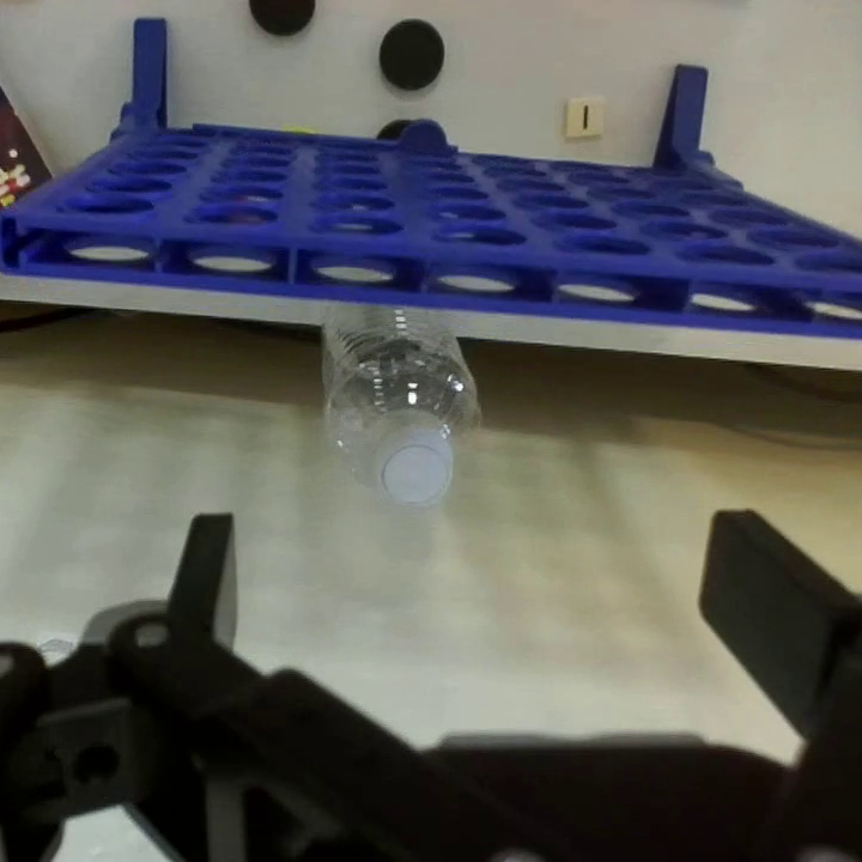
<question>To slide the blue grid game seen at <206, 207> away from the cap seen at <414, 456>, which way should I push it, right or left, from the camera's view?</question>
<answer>Left</answer>
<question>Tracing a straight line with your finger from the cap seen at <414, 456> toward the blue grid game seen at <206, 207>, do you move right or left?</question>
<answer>Left</answer>
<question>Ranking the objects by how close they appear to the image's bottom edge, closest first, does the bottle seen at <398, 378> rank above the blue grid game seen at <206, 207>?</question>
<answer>Yes</answer>
